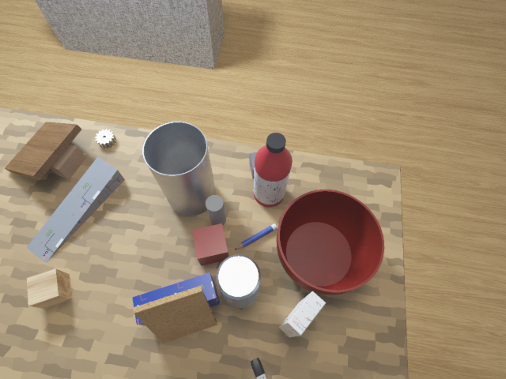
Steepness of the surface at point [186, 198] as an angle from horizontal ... 90°
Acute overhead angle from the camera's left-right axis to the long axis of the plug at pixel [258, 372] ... 67°
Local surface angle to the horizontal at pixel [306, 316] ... 0°
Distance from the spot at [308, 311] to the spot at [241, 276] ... 105 millimeters
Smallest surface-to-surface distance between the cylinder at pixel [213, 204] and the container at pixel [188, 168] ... 15 millimeters
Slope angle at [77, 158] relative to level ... 90°
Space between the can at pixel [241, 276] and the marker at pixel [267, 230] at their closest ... 38 millimeters
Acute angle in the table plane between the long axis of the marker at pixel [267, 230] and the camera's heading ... 58°
